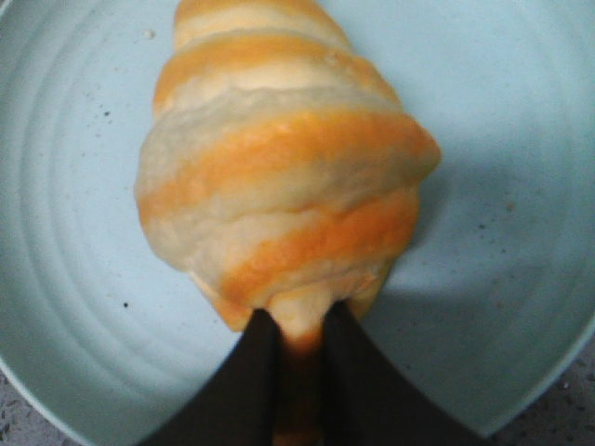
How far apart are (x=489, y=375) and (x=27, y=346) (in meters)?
0.13

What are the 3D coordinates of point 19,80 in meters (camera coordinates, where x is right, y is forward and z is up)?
(-0.108, 0.176, 0.051)

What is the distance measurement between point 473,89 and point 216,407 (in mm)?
133

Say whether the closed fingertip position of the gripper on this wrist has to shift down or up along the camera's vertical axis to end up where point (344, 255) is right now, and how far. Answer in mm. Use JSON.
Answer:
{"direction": "up", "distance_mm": 22}

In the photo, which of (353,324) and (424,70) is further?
(424,70)

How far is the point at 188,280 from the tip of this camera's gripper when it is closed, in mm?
47

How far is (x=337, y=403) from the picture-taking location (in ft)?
0.27

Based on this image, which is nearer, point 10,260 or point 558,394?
point 558,394

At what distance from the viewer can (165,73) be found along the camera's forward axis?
0.13 meters

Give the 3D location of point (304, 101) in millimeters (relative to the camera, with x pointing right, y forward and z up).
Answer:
(1, 109, 27)

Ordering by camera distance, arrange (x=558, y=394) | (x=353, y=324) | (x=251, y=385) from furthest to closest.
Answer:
(x=558, y=394) > (x=353, y=324) > (x=251, y=385)

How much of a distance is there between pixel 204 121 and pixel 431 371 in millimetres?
91

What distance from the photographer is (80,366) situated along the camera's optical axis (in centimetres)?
13.2

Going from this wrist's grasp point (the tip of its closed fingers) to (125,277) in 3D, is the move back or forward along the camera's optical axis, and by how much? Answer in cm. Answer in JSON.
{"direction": "forward", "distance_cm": 3.1}

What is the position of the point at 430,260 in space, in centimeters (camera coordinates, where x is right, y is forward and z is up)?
(3.9, 13.9, -1.4)

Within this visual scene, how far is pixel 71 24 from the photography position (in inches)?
7.07

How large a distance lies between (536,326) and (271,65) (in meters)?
0.10

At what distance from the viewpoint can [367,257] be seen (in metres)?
0.11

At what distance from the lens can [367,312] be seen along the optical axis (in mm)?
135

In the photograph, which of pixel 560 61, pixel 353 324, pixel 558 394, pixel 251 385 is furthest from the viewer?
pixel 560 61

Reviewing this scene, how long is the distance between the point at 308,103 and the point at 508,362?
8.7cm

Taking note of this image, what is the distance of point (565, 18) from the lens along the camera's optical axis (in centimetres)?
14.9

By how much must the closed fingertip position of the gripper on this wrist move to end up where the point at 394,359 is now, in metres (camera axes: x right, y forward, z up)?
(0.026, 0.012, -0.010)

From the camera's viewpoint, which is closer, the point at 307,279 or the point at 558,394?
the point at 307,279

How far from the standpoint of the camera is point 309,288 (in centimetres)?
10.5

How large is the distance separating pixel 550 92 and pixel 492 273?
0.06 m

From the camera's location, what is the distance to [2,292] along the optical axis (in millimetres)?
144
